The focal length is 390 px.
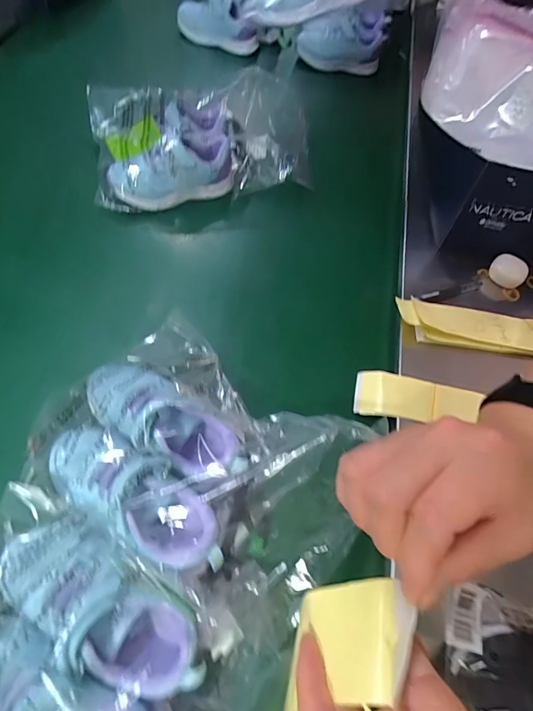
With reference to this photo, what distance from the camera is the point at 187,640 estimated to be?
282mm

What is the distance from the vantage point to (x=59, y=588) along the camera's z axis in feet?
0.938

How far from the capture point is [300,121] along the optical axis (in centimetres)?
61.0

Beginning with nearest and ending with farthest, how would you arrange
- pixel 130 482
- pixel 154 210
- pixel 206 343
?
pixel 130 482 → pixel 206 343 → pixel 154 210

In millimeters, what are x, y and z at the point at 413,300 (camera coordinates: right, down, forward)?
(187, -71, 499)

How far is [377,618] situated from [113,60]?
1.143 m

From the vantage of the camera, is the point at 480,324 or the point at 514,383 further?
the point at 480,324

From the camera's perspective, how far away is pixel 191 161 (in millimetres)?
538

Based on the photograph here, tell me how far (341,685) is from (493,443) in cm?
13.6

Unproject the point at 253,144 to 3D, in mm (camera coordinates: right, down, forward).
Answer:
(-20, -332, 618)

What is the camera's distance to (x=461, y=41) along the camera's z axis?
21.50 inches

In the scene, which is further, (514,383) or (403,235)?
(403,235)

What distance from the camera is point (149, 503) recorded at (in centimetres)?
30.8

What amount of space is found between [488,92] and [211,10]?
55.6cm

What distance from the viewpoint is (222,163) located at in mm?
560

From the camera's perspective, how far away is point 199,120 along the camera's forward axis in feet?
1.897

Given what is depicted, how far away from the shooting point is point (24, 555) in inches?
12.07

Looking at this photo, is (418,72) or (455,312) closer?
(455,312)

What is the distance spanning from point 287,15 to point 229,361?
0.471 meters

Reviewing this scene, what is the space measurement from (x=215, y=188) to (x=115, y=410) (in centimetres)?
37.5

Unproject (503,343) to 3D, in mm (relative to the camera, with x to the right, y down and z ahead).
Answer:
(289, -15, 478)

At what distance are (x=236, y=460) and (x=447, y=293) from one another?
36.4 centimetres

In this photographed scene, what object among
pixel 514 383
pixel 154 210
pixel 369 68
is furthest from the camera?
pixel 369 68
